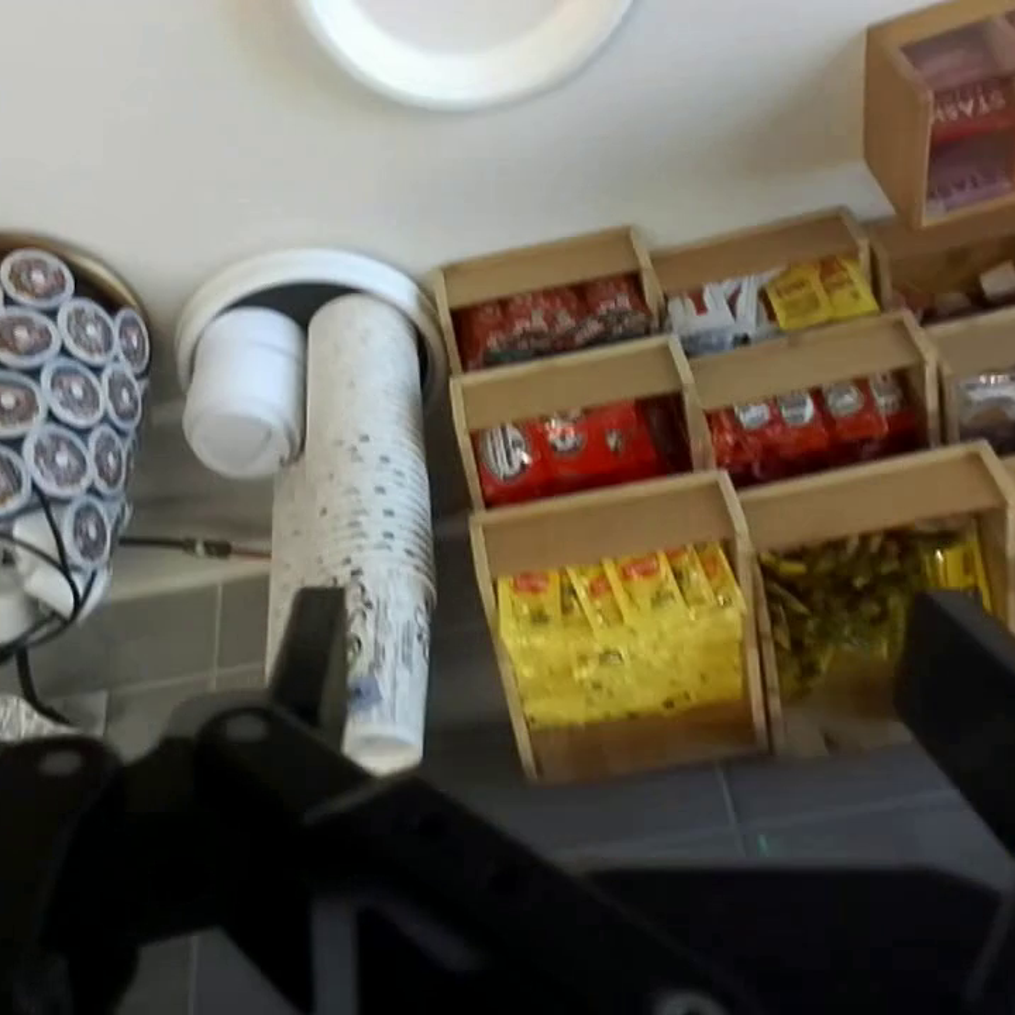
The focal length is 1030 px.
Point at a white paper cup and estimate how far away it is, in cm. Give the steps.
Location: (245, 396)
Opposite edges: (244, 308), (244, 478)
Size in the image = 478 − 308 = 170 px
Actual size ≈ 13.2 cm
Distance from the camera = focal length × actual size ÷ size in the image = 1030 × 13.2 ÷ 170 = 80.0 cm
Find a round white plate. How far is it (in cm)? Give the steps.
Location: (427, 75)
Opposite edges: (330, 54), (595, 54)
Size in the image = 595 − 330 = 265 px
Actual size ≈ 17.5 cm
Distance from the camera = focal length × actual size ÷ size in the image = 1030 × 17.5 ÷ 265 = 68.0 cm
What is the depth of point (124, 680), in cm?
91.7
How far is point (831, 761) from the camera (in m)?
0.709
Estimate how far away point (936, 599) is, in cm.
14.9
